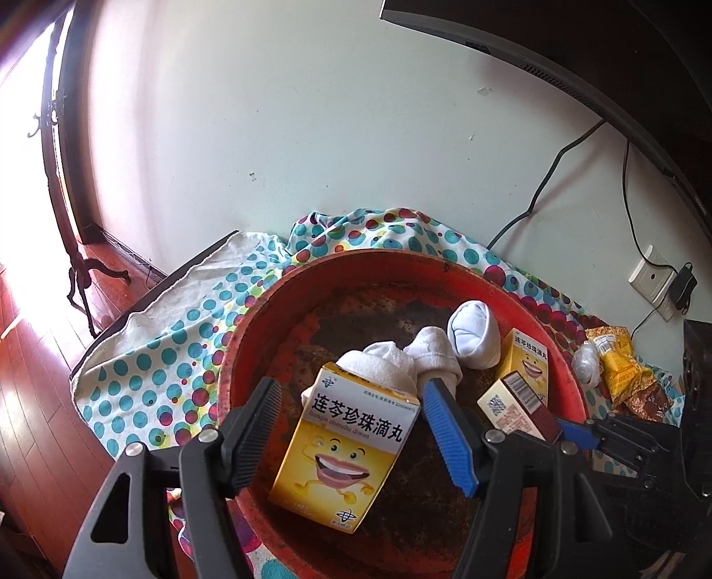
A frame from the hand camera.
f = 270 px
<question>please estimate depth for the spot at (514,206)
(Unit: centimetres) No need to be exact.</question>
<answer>Looks like 34 cm.</answer>
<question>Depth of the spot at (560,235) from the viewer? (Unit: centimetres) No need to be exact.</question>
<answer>It's about 32 cm away.</answer>
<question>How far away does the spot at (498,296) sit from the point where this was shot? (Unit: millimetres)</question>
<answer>About 288 mm from the camera.</answer>
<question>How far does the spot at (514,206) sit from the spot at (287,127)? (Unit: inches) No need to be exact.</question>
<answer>I'd say 16 in.</answer>
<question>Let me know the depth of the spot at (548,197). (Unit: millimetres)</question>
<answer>304 mm.</answer>
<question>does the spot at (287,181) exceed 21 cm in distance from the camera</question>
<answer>yes</answer>
